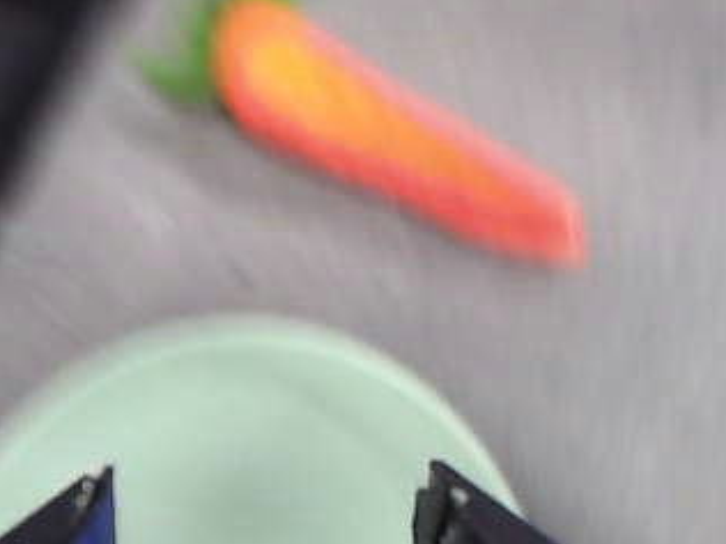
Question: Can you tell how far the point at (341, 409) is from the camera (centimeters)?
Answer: 33.0 centimeters, roughly.

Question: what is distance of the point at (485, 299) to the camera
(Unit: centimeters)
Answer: It's roughly 33.3 centimeters from the lens.

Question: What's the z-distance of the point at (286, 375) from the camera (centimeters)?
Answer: That's 33.9 centimeters.

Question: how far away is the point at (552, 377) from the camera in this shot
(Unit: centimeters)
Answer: 31.8 centimeters, roughly.

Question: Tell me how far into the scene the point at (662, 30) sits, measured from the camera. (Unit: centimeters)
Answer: Roughly 35.2 centimeters.

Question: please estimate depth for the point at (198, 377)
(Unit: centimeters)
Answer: 34.7 centimeters.

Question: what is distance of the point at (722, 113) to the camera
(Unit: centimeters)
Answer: That's 33.6 centimeters.

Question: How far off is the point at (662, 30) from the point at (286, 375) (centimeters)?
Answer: It comes to 16.6 centimeters.

